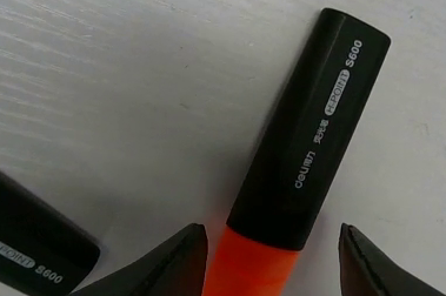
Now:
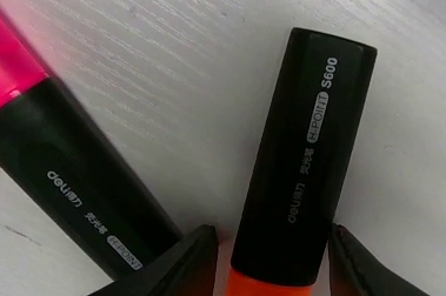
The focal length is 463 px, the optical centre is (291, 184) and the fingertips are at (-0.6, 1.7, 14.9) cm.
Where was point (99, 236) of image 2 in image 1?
out of view
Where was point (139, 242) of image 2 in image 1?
[28, 240]
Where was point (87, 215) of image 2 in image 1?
out of view
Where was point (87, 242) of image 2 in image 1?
out of view
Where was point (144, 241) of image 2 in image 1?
[35, 238]
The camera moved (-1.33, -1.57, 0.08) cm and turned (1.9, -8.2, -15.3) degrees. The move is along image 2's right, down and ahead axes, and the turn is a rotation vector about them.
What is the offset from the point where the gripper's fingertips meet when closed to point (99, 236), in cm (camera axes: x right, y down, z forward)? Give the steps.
In image 1: out of view, so can't triangulate
Estimated depth ≈ 13.4 cm
Right of the camera = (x - centre x) × depth / focal length = (99 - 291) × 13.4 / 463 = -5.6 cm
Down from the camera = (y - centre y) × depth / focal length = (236 - 184) × 13.4 / 463 = 1.5 cm
From the fingertips = (right, down, depth) - fingertips = (-5.6, 1.5, 13.4) - (-0.6, 1.7, 14.9) = (-5.0, -0.2, -1.5) cm
Between the fingers? maybe
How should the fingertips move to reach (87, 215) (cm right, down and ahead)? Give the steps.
In image 1: out of view, so can't triangulate
Estimated depth ≈ 13.1 cm
Right of the camera = (x - centre x) × depth / focal length = (87 - 291) × 13.1 / 463 = -5.8 cm
Down from the camera = (y - centre y) × depth / focal length = (215 - 184) × 13.1 / 463 = 0.9 cm
From the fingertips = (right, down, depth) - fingertips = (-5.8, 0.9, 13.1) - (-0.6, 1.7, 14.9) = (-5.2, -0.8, -1.8) cm
Between the fingers? no
